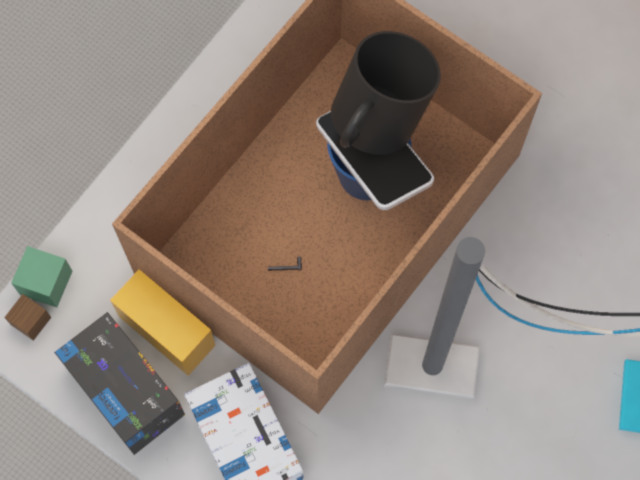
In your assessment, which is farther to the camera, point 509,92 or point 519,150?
point 519,150

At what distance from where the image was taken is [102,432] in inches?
56.98

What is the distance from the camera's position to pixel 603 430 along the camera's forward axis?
4.748 ft

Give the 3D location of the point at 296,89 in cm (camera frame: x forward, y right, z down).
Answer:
(157.1, -2.7, -17.6)

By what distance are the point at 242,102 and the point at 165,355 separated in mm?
287

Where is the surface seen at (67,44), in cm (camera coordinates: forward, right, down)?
(261.6, -49.1, -38.0)

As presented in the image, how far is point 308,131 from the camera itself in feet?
5.107

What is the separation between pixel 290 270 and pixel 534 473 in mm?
345

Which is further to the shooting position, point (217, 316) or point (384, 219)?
point (384, 219)

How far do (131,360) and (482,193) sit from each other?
1.382ft

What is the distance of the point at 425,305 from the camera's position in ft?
4.896

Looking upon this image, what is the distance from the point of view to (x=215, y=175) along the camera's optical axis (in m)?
1.512

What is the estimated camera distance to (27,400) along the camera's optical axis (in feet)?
7.843

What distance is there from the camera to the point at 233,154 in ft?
4.987

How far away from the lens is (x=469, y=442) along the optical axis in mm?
1443

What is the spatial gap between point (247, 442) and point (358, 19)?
493mm

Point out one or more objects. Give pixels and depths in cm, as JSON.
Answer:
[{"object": "block", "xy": [42, 276], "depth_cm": 145.7}]

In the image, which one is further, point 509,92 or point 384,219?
point 384,219
